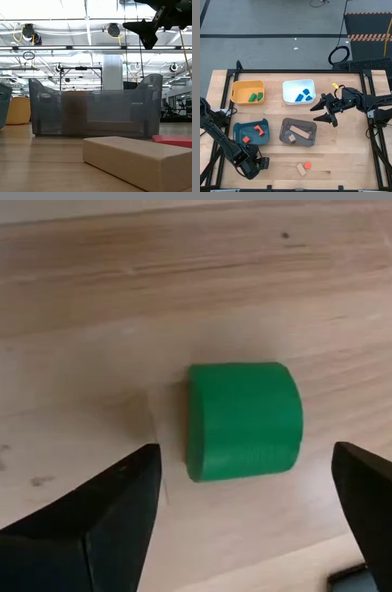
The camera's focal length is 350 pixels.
you need to point at the green block located at (243, 421) - up or down in your camera picture?
=> up
